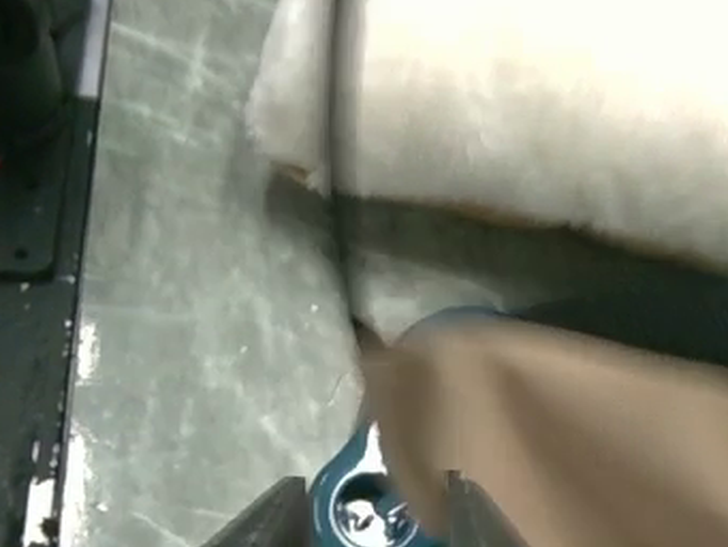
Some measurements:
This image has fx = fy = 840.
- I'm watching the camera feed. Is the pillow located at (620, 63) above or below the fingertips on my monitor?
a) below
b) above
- b
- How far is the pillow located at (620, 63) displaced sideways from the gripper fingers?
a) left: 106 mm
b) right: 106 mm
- b
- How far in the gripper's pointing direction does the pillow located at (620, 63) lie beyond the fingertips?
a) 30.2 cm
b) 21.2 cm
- a
